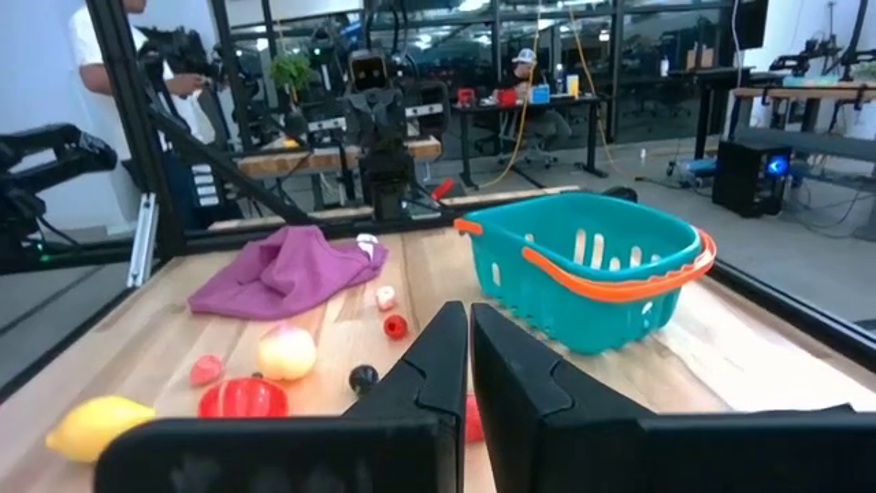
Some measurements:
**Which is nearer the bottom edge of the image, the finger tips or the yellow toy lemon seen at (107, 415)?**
The yellow toy lemon seen at (107, 415)

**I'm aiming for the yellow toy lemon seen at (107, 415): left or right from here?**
Left

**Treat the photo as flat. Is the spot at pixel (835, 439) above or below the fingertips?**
Below

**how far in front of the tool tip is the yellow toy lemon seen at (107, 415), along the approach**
15.7 cm

